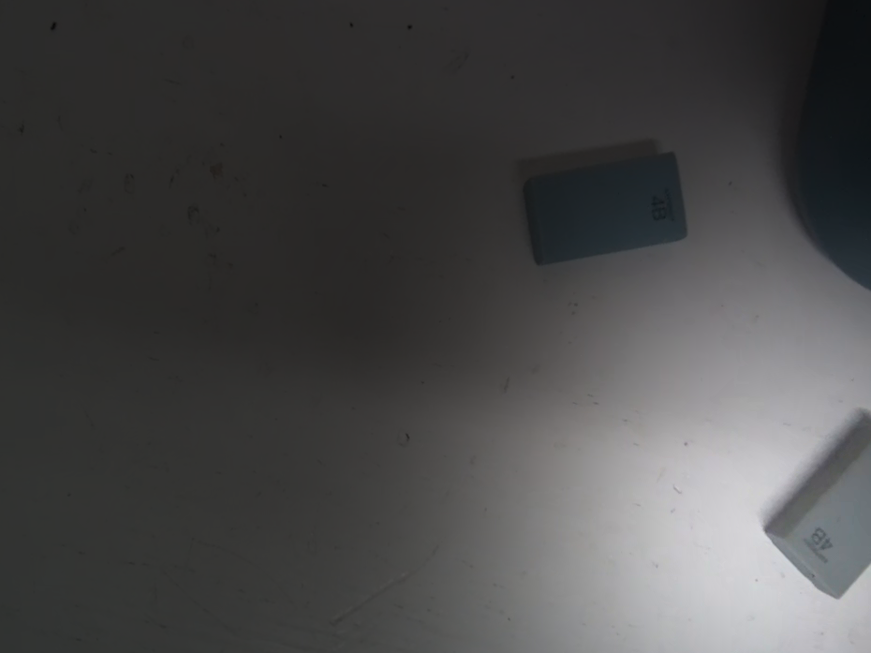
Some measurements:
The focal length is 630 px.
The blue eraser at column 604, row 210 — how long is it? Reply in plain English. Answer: The maximum extent of the blue eraser at column 604, row 210 is roughly 0.046 m.
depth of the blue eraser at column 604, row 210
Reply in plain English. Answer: The camera depth at the blue eraser at column 604, row 210 is 0.188 m.
